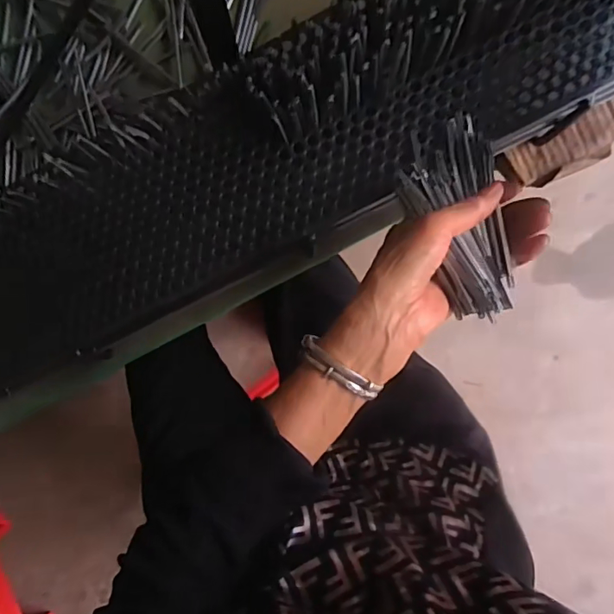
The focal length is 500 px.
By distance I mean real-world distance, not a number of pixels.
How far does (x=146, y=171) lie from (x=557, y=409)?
0.989 metres

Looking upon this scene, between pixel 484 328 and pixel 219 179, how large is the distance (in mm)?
826

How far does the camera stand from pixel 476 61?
1.281 ft

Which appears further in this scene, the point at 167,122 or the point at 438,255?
the point at 167,122

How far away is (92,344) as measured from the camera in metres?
0.412

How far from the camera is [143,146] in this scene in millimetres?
391

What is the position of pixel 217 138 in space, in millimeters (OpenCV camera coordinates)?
(-72, -127, 393)

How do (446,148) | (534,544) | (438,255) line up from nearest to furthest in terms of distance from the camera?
(438,255) < (446,148) < (534,544)

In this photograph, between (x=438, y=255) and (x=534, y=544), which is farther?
(x=534, y=544)

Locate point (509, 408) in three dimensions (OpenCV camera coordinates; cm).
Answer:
(42.0, 22.0, 107.6)

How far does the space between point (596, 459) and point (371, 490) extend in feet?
2.906

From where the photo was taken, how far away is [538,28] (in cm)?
38.6

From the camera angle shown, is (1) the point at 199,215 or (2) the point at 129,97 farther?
(2) the point at 129,97

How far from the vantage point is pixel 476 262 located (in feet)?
1.153

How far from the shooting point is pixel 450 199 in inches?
14.46

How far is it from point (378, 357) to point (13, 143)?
0.407m

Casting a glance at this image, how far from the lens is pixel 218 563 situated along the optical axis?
1.022 feet

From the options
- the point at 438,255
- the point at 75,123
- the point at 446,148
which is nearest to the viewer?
the point at 438,255

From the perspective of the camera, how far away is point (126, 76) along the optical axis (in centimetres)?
48.3

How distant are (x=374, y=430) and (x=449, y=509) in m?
0.104

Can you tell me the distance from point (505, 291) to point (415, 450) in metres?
0.172

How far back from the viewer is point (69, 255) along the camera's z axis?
0.397 meters

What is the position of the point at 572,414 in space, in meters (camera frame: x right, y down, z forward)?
(0.546, 0.232, 1.081)
